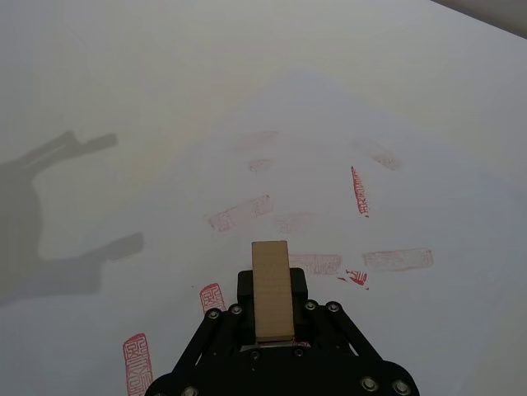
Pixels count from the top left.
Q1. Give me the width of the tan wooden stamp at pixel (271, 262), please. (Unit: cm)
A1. ~1.8 cm

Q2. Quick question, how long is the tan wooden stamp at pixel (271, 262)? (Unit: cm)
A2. ~4.7 cm

